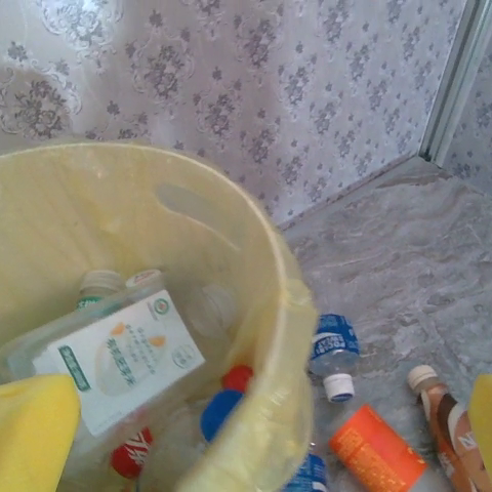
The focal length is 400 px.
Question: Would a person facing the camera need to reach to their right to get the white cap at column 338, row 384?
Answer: No

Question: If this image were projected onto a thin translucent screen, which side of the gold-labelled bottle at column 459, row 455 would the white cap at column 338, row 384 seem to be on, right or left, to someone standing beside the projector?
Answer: Left

